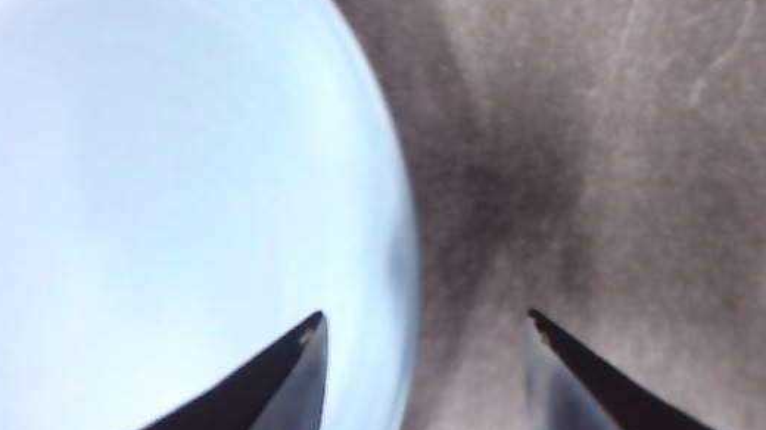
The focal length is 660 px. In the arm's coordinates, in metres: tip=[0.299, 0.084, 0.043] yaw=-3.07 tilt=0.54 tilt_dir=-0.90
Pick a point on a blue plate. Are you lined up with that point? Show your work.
Blue plate: pixel (152, 187)
Going straight down, the gripper lands at: (483, 331)
Gap right in the image ≈ -0.092 m
Gap up in the image ≈ 0.036 m
Image right, in the arm's axes = (cos(yaw), sin(yaw)) = (cos(-3.07), sin(-3.07)) = (-0.997, -0.072)
Image up, in the arm's axes = (-sin(yaw), cos(yaw)) = (0.072, -0.997)
Move = gap right * image right + gap up * image up = -0.092 * (-0.997, -0.072) + 0.036 * (0.072, -0.997) = (0.094, -0.029) m
Target = tip + move = (0.299, 0.084) + (0.094, -0.029) = (0.393, 0.055) m
Distance to move = sqrt(0.094^2 + (-0.029)^2) = 0.098 m
Lined up (within 0.02 m)? 0.098 >= 0.02, so no
